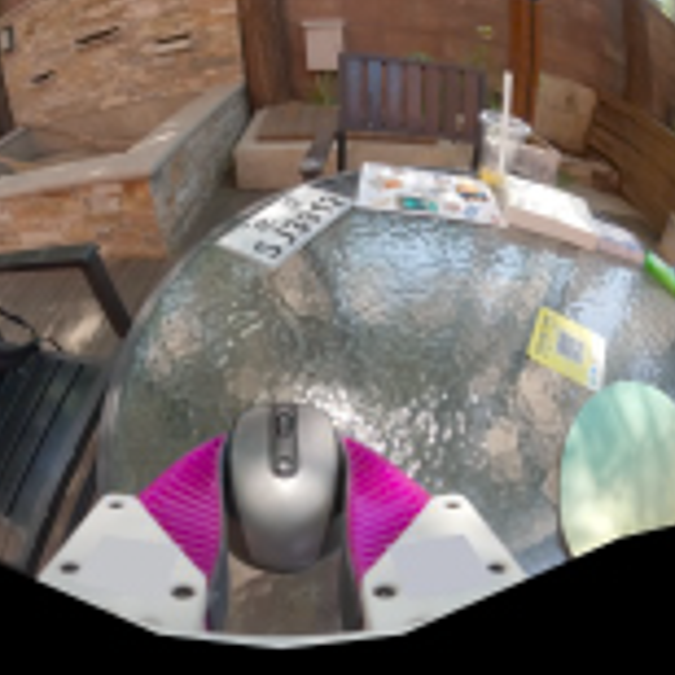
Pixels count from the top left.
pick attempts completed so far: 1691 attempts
**Question:** The surface at (453,418) is how far from the camera (metres)?
**Answer:** That's 0.28 meters.

**Question:** Checking: how far is the small card seen at (567,348) from my camera right now (metres)?
**Answer:** 0.33 meters from the camera.

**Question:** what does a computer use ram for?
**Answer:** it temporarily holds the data and programs the computer is using right now.

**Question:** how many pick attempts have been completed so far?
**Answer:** 1691 attempts

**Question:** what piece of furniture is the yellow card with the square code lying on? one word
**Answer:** table

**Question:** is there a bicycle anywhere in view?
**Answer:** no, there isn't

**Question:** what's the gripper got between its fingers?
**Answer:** it's got a grey and black computer mouse.

